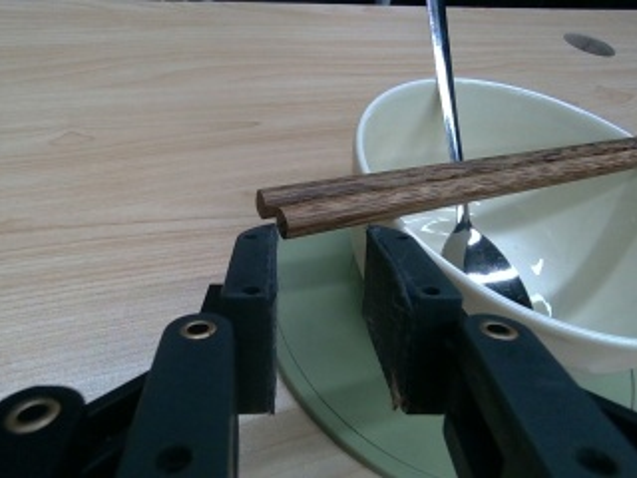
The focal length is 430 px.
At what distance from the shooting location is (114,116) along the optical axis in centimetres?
23.2

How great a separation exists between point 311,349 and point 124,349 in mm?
68

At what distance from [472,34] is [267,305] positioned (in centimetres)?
42.4

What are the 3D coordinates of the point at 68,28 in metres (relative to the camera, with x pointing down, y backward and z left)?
(-0.147, -0.285, 0.174)

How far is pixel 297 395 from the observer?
149 millimetres

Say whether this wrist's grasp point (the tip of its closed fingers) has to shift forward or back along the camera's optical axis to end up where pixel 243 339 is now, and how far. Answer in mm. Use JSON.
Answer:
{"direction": "back", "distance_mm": 39}

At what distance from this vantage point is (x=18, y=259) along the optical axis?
16.2 centimetres

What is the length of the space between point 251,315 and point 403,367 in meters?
0.03

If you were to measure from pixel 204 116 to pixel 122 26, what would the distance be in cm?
12.2

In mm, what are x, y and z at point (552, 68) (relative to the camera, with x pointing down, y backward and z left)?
(-148, -394, -202)

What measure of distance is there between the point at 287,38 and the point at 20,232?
24.7 centimetres

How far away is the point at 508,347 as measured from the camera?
0.224 feet

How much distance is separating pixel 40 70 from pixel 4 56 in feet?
0.09

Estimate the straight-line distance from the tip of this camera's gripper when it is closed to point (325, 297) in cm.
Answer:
6.5

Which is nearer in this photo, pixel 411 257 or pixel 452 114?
pixel 411 257

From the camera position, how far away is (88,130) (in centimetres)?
22.1

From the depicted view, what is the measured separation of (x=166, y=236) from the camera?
0.19 m

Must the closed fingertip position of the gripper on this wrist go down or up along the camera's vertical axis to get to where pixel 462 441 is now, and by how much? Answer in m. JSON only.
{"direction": "down", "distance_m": 0.025}

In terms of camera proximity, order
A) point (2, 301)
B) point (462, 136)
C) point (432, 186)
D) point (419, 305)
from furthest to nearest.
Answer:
1. point (462, 136)
2. point (2, 301)
3. point (432, 186)
4. point (419, 305)

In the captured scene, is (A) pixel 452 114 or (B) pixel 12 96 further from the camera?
(B) pixel 12 96

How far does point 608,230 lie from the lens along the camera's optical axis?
0.590 feet

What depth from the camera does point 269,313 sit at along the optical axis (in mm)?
75

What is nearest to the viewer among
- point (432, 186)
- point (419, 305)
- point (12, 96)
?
point (419, 305)

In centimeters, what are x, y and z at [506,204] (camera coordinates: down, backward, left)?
(-1.6, -20.4, -8.5)

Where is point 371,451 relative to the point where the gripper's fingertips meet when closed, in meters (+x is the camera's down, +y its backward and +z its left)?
(0.061, -0.028, -0.018)

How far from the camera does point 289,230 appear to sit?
0.09 metres

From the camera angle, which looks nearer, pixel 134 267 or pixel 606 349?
pixel 606 349
